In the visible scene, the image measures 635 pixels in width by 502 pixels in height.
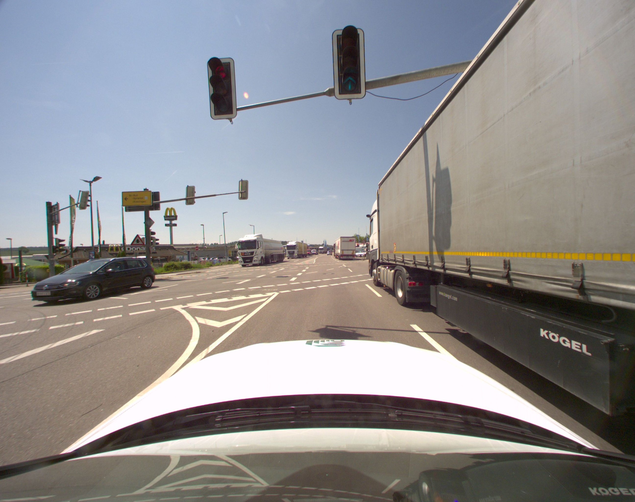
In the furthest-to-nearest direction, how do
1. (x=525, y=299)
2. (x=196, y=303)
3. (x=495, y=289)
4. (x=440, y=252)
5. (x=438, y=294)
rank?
(x=196, y=303), (x=438, y=294), (x=440, y=252), (x=495, y=289), (x=525, y=299)

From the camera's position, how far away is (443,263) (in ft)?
13.5

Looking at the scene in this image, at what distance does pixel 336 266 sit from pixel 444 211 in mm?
19583

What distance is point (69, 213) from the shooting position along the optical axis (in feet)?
86.1

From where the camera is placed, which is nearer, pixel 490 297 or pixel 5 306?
pixel 490 297

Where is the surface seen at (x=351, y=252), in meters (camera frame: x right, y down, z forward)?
(4.90, 0.42, 39.18)

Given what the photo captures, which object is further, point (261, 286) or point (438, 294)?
point (261, 286)

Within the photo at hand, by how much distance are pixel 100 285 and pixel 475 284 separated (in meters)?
12.6

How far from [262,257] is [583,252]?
28448 millimetres

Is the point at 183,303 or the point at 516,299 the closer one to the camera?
the point at 516,299

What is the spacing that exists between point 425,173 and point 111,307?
9.24 metres

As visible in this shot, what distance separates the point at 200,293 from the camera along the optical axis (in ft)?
30.4

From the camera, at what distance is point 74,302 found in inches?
342

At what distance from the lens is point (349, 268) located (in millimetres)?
20201

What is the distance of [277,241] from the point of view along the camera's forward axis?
38.6 m

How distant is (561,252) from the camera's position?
6.78 feet

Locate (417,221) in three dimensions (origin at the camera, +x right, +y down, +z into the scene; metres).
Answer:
(2.15, -0.61, 5.35)

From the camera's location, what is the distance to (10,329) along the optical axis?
5199 millimetres

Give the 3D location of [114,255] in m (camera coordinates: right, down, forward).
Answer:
(-32.27, 0.92, 37.01)

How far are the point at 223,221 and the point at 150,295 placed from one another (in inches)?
1328

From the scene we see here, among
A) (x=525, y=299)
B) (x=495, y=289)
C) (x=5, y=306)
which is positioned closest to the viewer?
(x=525, y=299)

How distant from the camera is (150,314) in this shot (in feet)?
19.6

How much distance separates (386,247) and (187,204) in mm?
14666
